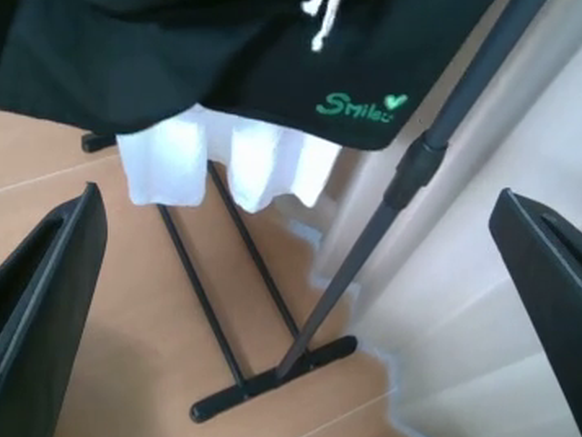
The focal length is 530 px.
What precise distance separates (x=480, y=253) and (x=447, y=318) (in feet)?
0.641

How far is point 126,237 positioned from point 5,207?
28.6 cm

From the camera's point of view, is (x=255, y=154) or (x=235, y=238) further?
(x=235, y=238)

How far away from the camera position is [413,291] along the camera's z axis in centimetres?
103.1

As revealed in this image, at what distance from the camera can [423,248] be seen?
0.939 meters

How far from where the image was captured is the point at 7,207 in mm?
1183

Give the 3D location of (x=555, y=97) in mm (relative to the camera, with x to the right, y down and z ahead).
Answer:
(286, -132, 593)

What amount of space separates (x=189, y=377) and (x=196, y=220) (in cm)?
38.2

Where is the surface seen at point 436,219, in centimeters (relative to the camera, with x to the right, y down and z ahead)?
(23.4, 0.2, 87.8)

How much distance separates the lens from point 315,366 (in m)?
1.146

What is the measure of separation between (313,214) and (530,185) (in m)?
0.626

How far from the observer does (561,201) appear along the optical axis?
2.213 feet

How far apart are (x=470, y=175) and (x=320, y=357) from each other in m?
0.568

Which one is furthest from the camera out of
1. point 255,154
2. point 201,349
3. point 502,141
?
point 201,349

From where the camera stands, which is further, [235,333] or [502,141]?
[235,333]

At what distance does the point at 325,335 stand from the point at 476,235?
497mm

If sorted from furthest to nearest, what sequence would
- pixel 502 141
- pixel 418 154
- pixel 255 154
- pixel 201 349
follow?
pixel 201 349 → pixel 255 154 → pixel 502 141 → pixel 418 154

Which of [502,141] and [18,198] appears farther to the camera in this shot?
[18,198]

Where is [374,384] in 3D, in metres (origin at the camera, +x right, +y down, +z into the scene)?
(0.181, 0.369, 1.174)

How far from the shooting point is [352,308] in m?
1.235

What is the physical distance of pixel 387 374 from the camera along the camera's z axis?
119.1cm

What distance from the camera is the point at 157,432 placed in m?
1.023

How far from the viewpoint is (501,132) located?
70.2cm
